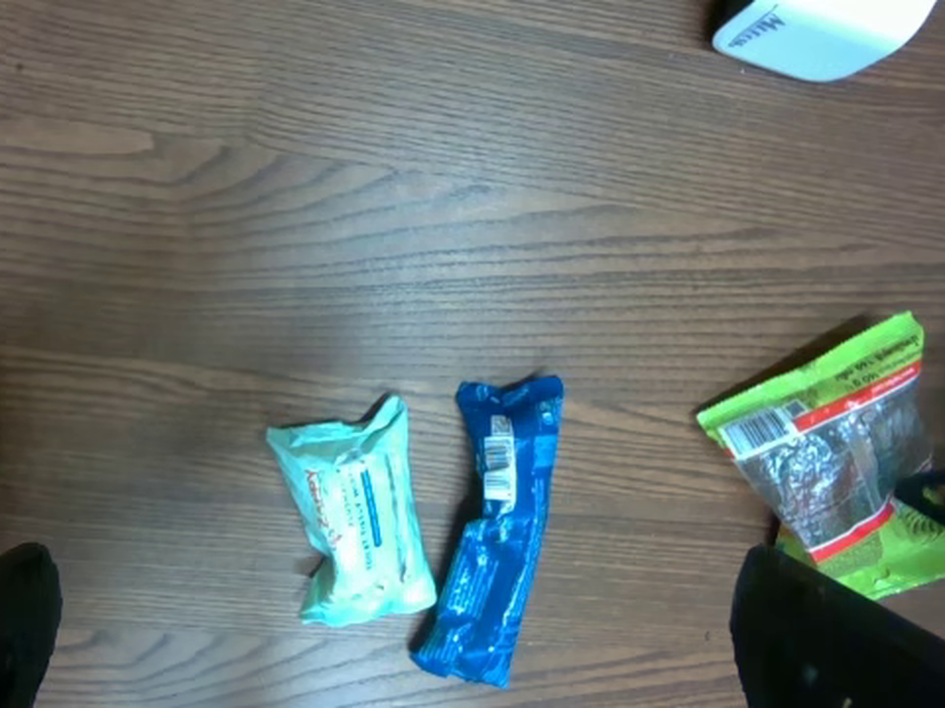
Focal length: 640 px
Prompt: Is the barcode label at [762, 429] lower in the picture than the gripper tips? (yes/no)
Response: No

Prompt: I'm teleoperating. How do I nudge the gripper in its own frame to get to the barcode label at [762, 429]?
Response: 0.232 m right / 0.140 m down / 0.261 m forward

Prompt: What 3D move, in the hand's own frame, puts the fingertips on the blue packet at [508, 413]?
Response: 0.070 m right / 0.118 m down / 0.242 m forward

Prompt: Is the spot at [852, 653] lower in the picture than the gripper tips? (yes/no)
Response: Yes

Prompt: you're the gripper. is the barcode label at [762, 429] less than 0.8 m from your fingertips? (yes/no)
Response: Yes

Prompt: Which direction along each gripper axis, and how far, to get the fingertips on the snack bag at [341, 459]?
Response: 0.024 m left / 0.127 m down / 0.211 m forward

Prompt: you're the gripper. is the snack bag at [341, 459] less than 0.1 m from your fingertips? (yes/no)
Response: No

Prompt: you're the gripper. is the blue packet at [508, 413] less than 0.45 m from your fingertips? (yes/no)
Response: Yes

